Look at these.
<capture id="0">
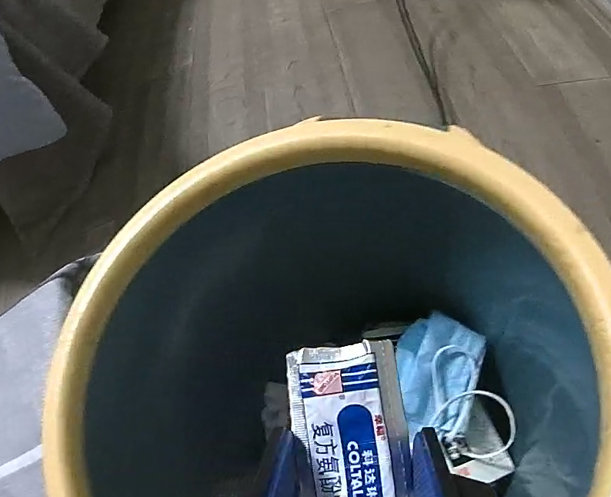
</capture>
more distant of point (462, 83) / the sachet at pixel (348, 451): point (462, 83)
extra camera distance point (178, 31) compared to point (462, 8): 21 centimetres
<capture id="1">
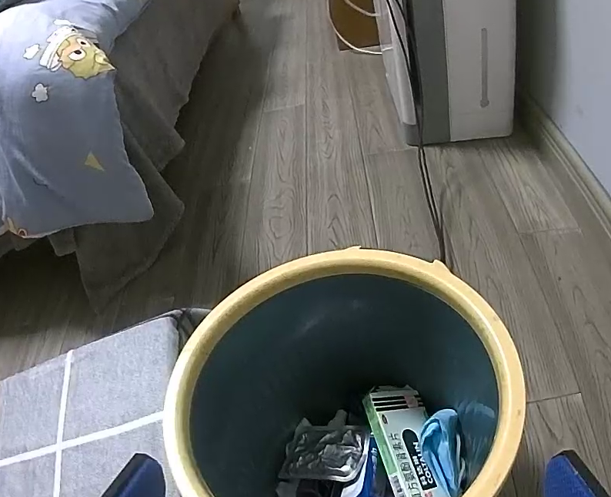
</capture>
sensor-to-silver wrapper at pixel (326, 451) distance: 45 centimetres
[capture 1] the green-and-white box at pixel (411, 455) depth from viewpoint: 41 centimetres
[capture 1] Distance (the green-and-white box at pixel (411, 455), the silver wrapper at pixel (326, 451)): 9 centimetres
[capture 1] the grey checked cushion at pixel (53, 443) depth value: 37 centimetres
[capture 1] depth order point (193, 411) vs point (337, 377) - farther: point (337, 377)
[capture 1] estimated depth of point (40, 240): 107 centimetres
